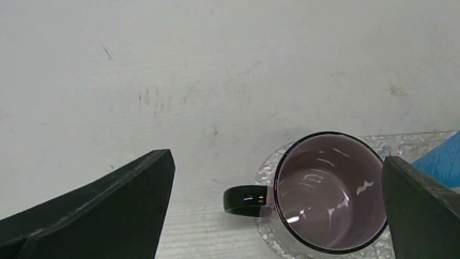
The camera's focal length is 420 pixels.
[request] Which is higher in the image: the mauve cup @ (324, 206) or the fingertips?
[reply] The fingertips are higher in the image.
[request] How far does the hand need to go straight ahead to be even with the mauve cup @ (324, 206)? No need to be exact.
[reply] The gripper's remaining advance to be level with the mauve cup @ (324, 206) is 9 cm.
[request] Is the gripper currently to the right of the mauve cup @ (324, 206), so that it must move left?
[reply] nope
